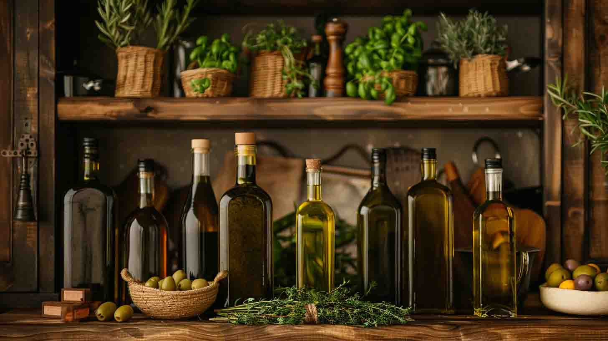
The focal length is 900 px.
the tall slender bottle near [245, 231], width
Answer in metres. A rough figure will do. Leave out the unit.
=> 0.1
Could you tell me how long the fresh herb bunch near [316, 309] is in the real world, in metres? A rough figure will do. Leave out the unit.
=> 0.3
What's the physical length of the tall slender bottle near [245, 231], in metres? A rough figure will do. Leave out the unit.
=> 0.3
